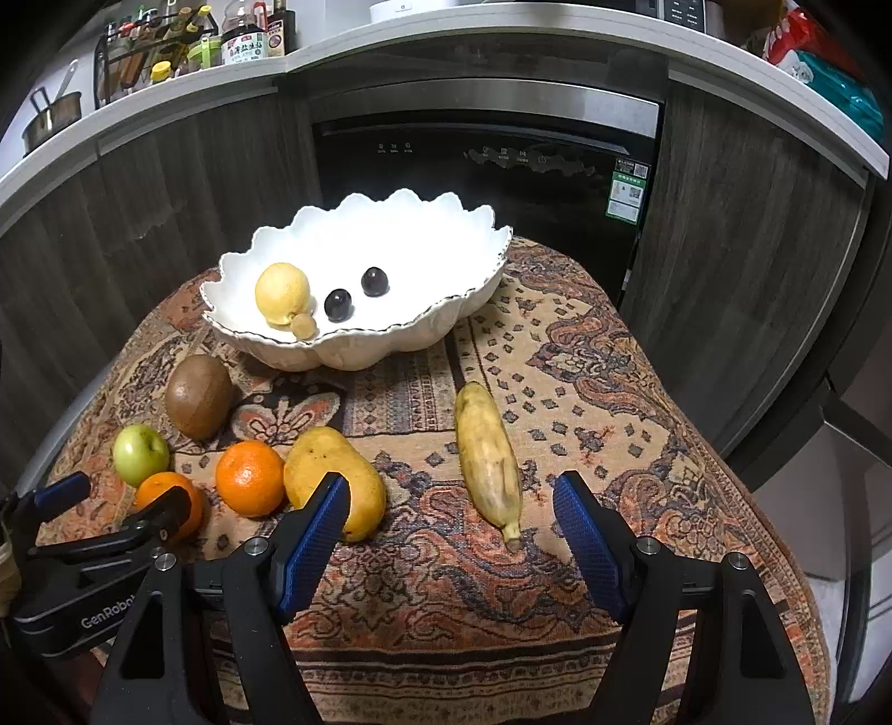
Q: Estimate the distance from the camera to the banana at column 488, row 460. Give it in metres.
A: It's 0.177 m away.
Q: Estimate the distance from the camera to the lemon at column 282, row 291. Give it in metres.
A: It's 0.264 m away.
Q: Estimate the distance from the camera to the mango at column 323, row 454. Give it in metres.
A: It's 0.173 m away.
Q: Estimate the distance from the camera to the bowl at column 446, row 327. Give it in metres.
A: It's 0.224 m away.
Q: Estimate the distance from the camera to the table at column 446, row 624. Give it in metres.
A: It's 0.136 m away.
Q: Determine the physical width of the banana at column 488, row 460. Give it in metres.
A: The banana at column 488, row 460: about 0.030 m.
